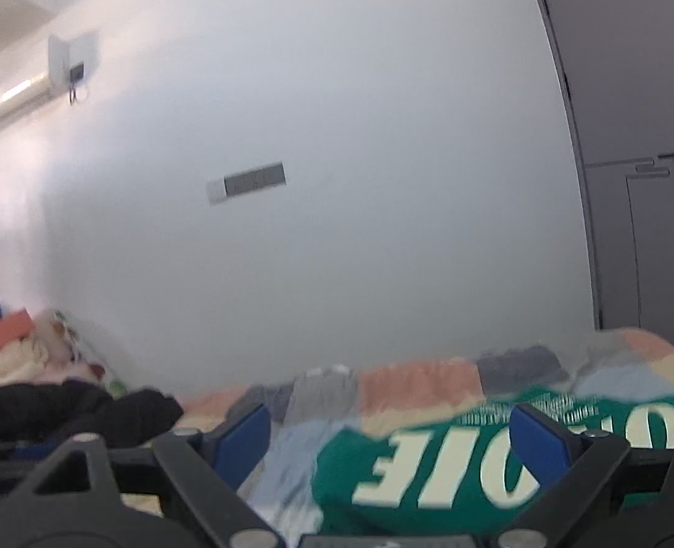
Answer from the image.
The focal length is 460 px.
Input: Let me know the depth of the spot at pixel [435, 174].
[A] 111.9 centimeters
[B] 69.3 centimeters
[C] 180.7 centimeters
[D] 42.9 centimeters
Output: [C] 180.7 centimeters
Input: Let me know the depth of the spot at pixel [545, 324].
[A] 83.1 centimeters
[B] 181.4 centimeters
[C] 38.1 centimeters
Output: [B] 181.4 centimeters
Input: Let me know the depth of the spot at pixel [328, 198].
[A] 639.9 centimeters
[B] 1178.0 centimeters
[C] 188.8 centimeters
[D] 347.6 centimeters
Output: [C] 188.8 centimeters
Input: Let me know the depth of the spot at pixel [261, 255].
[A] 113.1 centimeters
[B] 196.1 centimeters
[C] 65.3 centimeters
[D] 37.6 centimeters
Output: [B] 196.1 centimeters
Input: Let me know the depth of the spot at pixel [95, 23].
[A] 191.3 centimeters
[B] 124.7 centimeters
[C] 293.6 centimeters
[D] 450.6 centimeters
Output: [A] 191.3 centimeters
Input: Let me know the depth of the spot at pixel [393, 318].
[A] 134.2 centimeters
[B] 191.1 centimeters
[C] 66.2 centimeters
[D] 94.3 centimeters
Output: [B] 191.1 centimeters
